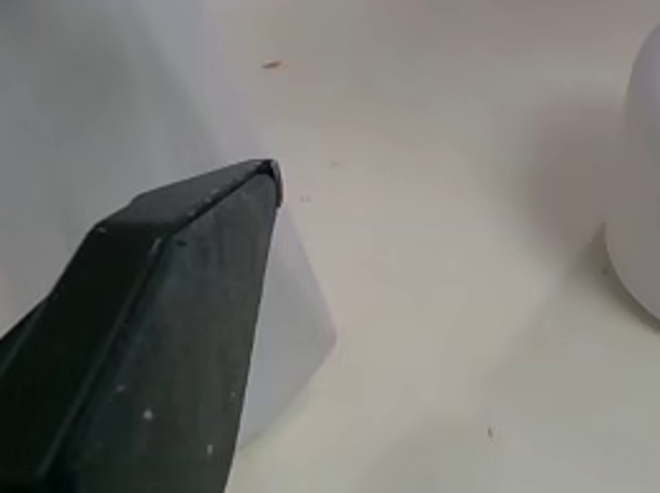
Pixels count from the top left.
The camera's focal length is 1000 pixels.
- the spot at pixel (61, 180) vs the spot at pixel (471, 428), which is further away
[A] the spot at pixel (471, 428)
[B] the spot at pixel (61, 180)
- A
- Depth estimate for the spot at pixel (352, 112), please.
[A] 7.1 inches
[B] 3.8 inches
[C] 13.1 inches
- C
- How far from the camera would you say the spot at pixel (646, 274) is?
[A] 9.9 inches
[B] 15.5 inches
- A
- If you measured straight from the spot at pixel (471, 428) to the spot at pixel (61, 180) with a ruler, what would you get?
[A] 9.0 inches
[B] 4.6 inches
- B
